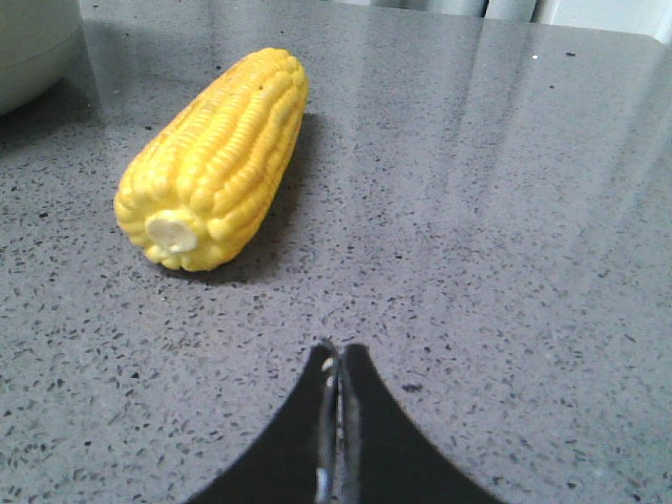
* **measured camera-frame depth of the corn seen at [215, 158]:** 18.0 centimetres.
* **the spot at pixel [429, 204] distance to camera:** 25.2 centimetres.
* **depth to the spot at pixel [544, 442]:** 15.3 centimetres.
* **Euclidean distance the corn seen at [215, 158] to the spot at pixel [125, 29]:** 30.9 centimetres.
